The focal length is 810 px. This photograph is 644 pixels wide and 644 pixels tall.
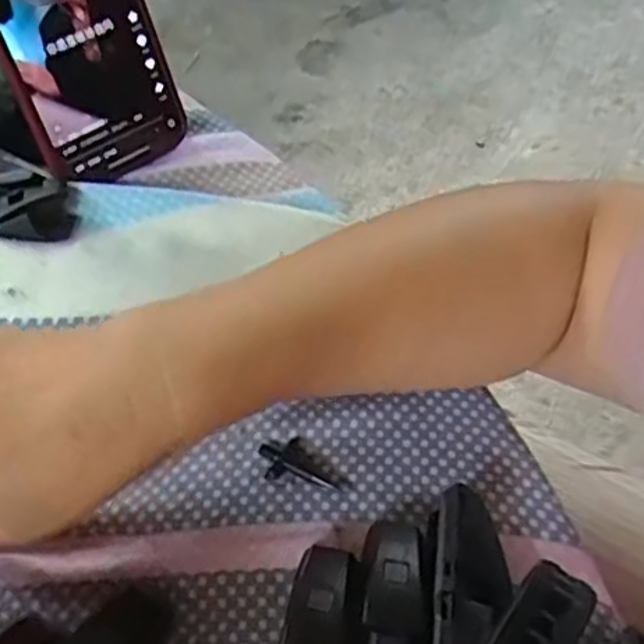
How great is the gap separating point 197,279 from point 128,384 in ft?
0.443

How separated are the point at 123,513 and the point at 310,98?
1670 millimetres

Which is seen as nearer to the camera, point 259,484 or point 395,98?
point 259,484

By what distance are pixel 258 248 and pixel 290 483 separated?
0.398 ft

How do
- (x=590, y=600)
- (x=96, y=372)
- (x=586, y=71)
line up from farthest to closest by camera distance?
1. (x=586, y=71)
2. (x=590, y=600)
3. (x=96, y=372)

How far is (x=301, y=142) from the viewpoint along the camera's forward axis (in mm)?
1763

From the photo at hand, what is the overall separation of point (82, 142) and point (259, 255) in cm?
10.8

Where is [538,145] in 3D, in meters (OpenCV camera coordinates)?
(0.440, -0.360, 1.715)

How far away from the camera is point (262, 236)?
0.375 meters

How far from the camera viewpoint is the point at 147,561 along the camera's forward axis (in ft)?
0.903

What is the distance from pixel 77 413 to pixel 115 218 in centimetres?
17.5

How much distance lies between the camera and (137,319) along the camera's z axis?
0.820ft

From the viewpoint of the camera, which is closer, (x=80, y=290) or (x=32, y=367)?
(x=32, y=367)

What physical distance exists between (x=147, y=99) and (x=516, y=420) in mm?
268

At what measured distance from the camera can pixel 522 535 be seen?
290 mm

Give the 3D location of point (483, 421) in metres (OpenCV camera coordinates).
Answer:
(0.062, 0.039, 0.320)

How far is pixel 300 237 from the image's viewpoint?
376 mm

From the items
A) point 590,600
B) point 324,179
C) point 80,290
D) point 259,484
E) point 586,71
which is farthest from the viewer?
point 586,71

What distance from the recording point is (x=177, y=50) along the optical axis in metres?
1.839

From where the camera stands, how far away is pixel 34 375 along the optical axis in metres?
0.233

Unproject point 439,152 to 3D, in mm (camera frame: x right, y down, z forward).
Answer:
(239, -348, 1709)

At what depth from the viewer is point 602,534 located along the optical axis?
410mm

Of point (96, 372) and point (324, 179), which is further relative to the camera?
point (324, 179)
